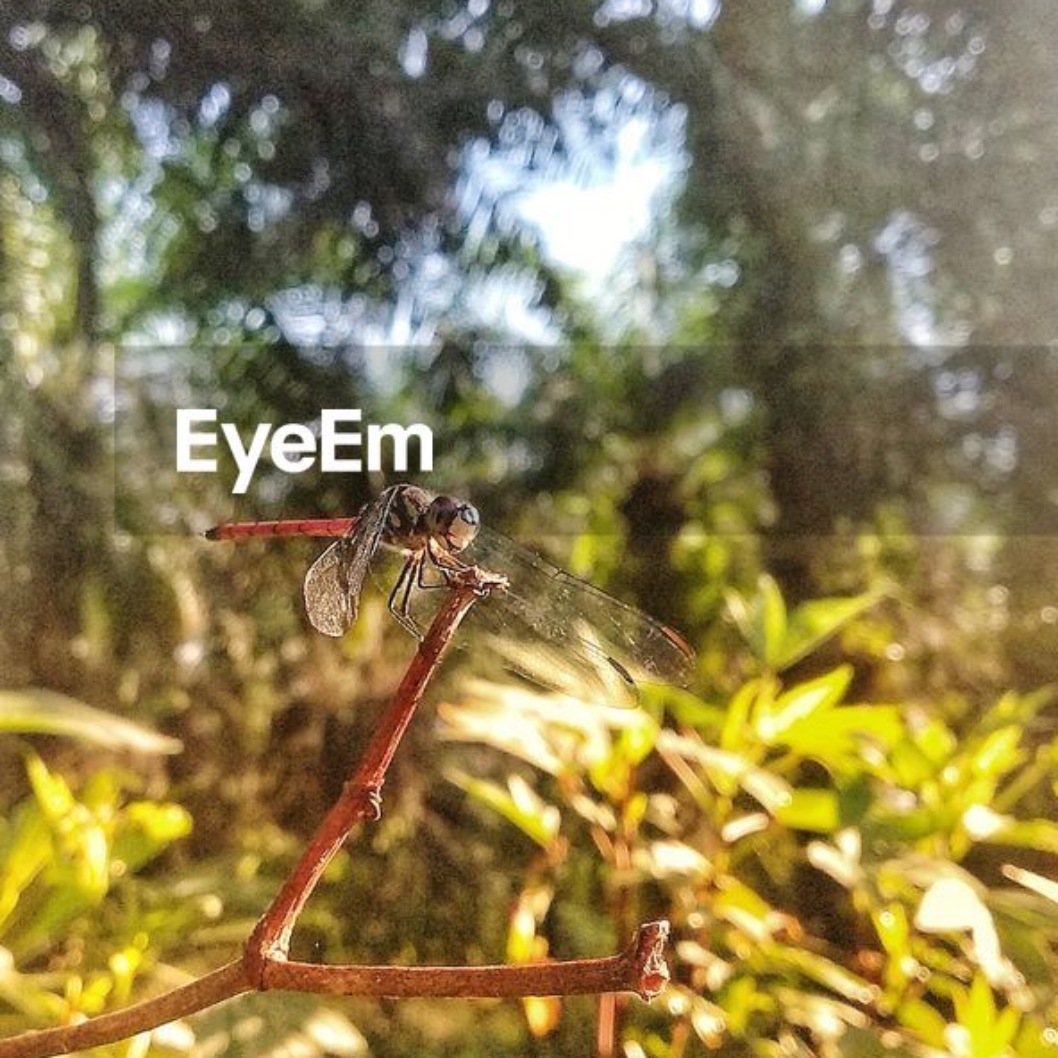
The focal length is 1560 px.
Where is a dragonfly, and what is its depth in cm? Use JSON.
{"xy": [467, 554], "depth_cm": 24.8}
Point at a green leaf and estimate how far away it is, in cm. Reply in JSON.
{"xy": [50, 719], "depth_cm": 33.4}
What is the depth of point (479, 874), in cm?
40.6
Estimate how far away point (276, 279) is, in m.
0.416
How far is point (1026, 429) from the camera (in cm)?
43.2
